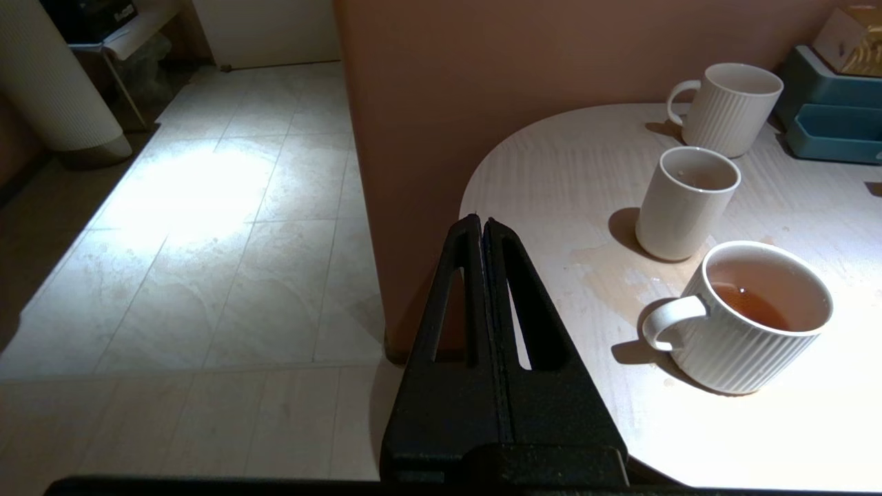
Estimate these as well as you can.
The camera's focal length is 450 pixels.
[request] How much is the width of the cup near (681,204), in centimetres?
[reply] That'd be about 6.7 centimetres.
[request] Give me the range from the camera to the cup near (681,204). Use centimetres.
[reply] Around 41.0 centimetres.
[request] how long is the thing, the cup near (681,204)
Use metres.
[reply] 0.118 metres.
